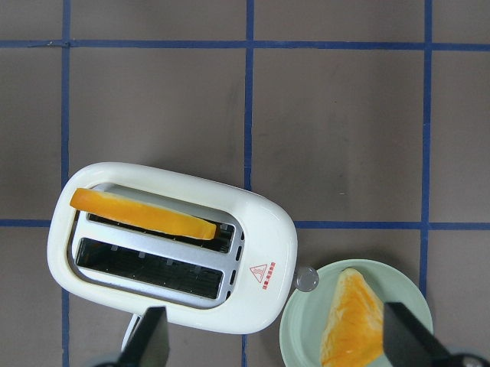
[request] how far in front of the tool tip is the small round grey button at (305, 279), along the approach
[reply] 17.1 cm along the approach axis.
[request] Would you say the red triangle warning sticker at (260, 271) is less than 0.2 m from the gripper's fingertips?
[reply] Yes
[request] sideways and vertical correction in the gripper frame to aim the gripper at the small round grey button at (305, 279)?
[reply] Move the gripper 4.3 cm to the right and 5.2 cm down.
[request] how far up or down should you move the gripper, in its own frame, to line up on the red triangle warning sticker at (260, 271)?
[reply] Shift 3.6 cm down.
